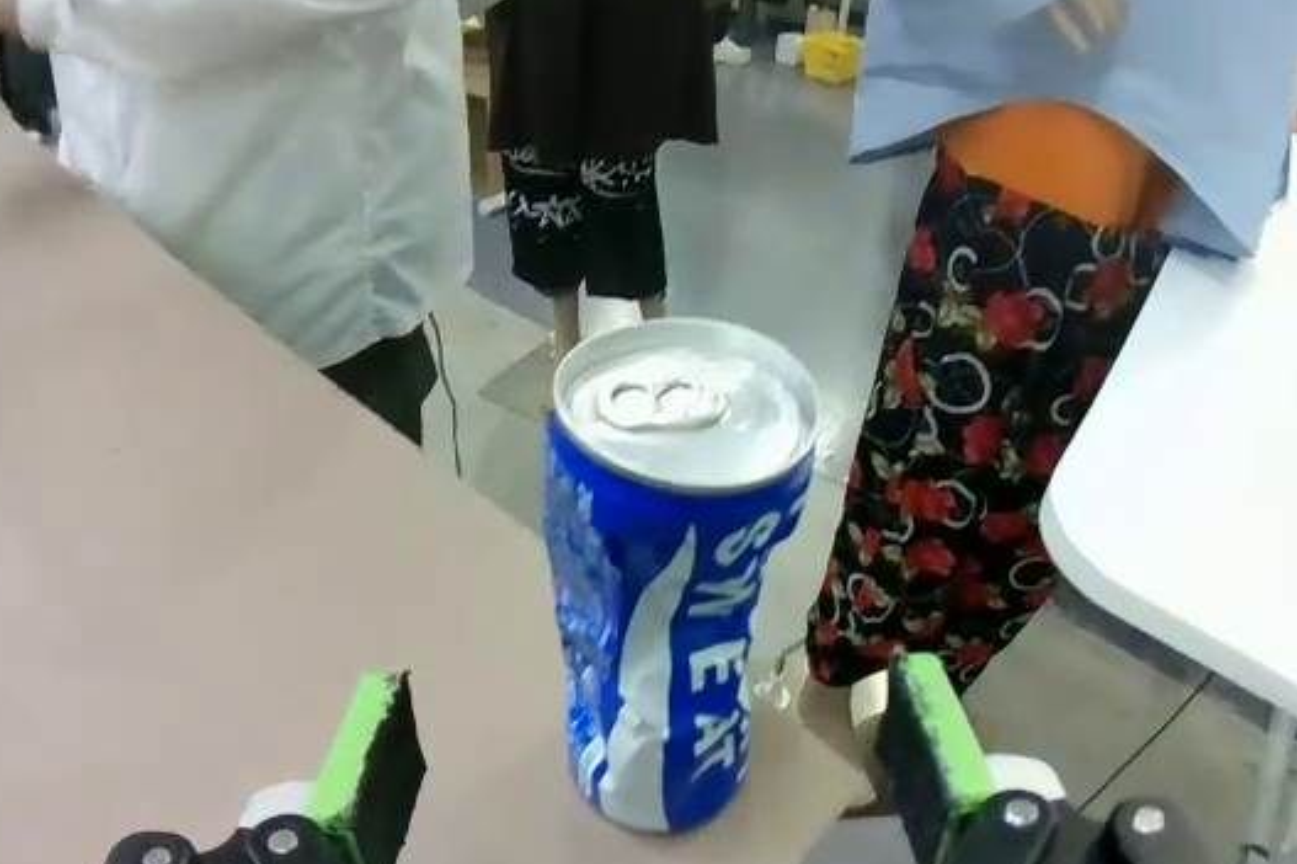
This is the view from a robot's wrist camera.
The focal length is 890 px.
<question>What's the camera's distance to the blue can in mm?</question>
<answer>163</answer>
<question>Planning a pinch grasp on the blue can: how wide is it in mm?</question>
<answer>46</answer>
